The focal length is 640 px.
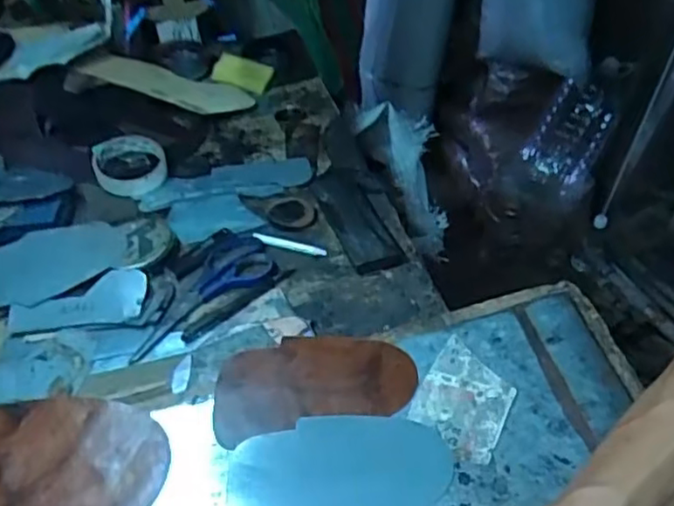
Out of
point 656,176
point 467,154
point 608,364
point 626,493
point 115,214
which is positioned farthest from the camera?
point 467,154

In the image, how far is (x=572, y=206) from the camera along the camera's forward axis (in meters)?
1.78

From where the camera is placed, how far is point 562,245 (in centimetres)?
174.8

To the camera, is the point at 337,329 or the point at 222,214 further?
the point at 222,214

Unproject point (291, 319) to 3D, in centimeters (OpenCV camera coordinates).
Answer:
(-4.3, 6.3, 61.7)

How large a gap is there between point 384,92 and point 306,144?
1415 millimetres

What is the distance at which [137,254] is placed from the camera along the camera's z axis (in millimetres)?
690

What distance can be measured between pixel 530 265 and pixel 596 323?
1225 millimetres

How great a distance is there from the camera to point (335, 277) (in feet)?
2.18

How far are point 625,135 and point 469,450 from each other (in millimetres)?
1523

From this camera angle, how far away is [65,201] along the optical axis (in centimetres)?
75.9

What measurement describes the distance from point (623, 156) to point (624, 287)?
370 mm

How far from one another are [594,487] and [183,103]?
30.45 inches

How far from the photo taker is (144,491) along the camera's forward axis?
0.49 meters

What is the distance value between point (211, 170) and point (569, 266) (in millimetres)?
1174

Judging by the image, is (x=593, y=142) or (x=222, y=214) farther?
(x=593, y=142)

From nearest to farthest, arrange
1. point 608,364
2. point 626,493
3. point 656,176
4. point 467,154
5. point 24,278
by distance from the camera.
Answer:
1. point 626,493
2. point 608,364
3. point 24,278
4. point 656,176
5. point 467,154

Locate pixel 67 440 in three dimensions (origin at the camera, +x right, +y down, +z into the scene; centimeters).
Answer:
(-21.1, 14.8, 52.4)

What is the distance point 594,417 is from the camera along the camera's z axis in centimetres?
48.3

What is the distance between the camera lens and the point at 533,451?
18.45 inches

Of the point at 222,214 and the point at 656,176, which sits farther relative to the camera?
the point at 656,176

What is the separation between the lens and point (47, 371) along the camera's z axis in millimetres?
612

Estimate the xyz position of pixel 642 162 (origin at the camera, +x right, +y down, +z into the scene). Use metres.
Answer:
(0.825, -0.244, 1.672)
